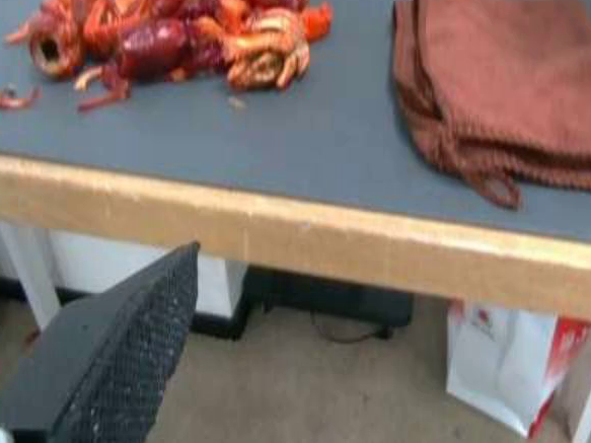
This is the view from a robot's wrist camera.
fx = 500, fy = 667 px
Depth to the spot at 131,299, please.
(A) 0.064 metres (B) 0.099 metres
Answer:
(B)
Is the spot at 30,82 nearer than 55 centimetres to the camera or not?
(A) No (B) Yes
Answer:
(B)
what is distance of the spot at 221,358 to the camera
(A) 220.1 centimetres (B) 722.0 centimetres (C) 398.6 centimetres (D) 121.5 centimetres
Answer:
(D)
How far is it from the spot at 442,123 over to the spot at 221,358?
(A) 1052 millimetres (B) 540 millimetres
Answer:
(A)
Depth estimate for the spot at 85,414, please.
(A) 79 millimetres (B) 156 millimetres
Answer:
(A)
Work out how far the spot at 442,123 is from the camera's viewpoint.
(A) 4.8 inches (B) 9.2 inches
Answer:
(B)
